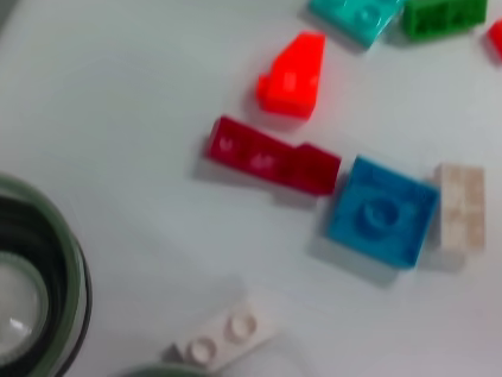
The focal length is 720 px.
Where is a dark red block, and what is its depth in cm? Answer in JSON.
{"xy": [272, 154], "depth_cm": 27.2}
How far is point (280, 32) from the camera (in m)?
0.303
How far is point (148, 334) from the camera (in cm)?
25.7
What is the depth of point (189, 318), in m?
0.259
